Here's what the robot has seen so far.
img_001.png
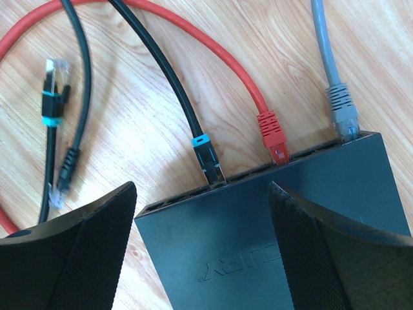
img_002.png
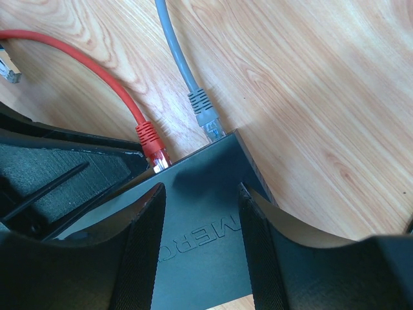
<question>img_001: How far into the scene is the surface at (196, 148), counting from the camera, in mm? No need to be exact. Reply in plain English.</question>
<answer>I'd estimate 158 mm.</answer>
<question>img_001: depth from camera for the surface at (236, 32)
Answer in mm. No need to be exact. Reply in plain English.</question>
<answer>It's 161 mm away.</answer>
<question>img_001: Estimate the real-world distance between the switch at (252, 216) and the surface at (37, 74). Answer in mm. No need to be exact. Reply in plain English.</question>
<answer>I get 177 mm.</answer>
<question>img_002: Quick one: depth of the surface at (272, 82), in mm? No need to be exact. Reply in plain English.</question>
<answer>Depth: 159 mm.</answer>
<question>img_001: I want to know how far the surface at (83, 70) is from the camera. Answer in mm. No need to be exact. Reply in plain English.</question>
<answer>Estimated at 170 mm.</answer>
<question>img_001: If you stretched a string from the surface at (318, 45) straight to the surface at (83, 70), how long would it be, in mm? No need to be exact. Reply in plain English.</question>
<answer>Somewhere around 157 mm.</answer>
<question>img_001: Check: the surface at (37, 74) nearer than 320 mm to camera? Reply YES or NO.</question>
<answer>YES</answer>
